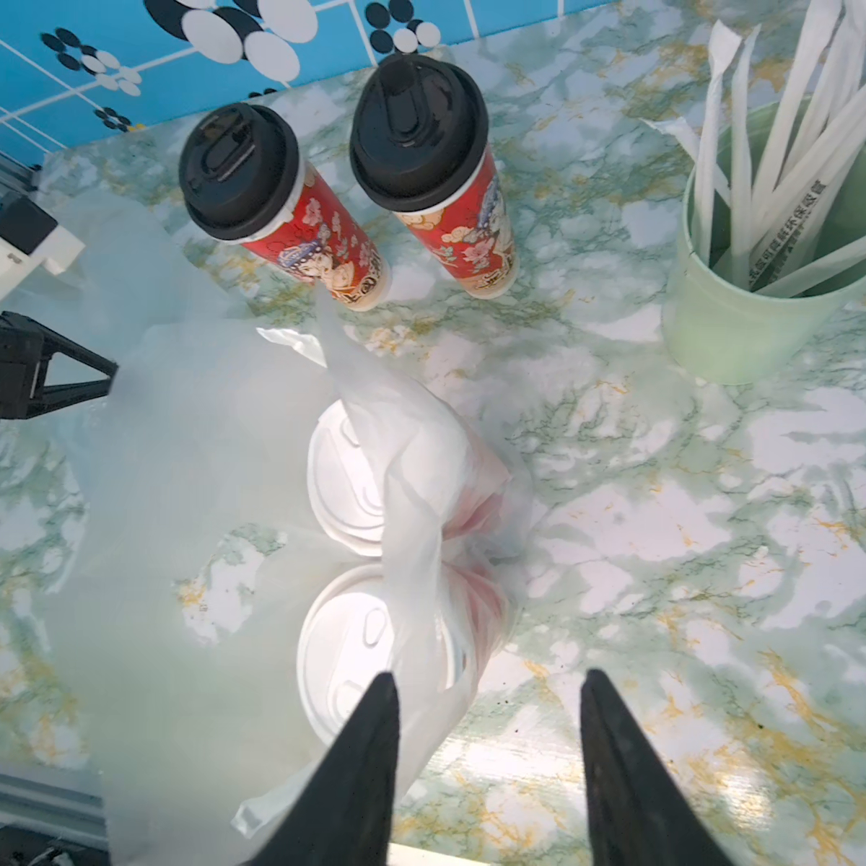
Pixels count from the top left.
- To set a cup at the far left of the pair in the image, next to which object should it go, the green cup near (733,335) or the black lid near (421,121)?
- the black lid
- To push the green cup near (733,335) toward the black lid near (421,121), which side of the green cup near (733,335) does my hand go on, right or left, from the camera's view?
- right
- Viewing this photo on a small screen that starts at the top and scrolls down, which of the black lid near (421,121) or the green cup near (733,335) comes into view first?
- the black lid
